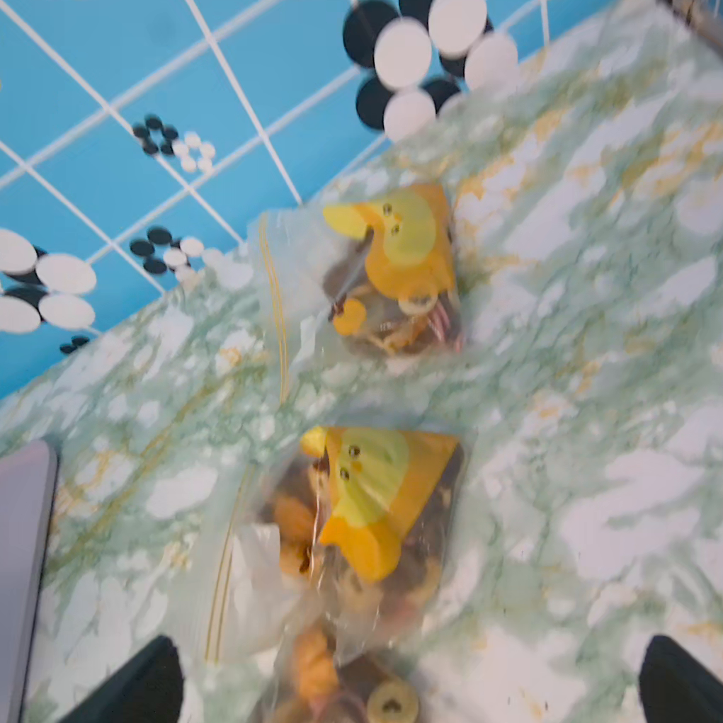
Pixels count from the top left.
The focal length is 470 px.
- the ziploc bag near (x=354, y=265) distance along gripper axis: 12.3 inches.
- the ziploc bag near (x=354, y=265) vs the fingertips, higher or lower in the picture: Higher.
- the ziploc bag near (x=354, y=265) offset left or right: Left: 1.4 inches.
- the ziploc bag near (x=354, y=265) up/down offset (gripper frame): Up: 0.2 inches.
